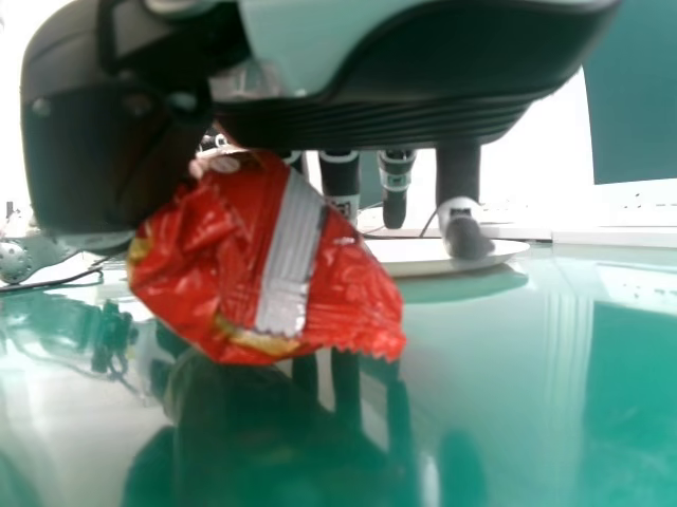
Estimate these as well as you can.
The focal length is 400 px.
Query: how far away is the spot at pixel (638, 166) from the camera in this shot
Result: ~47.9 cm
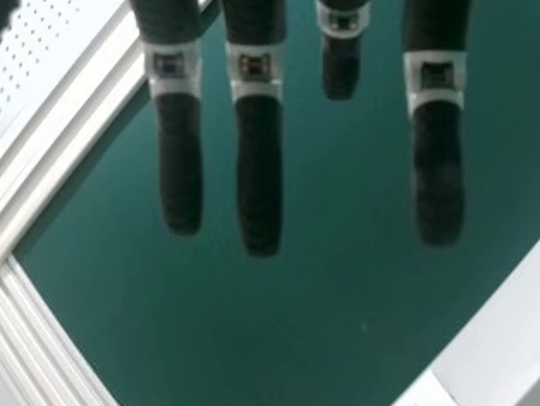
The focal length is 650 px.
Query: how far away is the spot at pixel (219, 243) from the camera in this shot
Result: ~61.9 cm
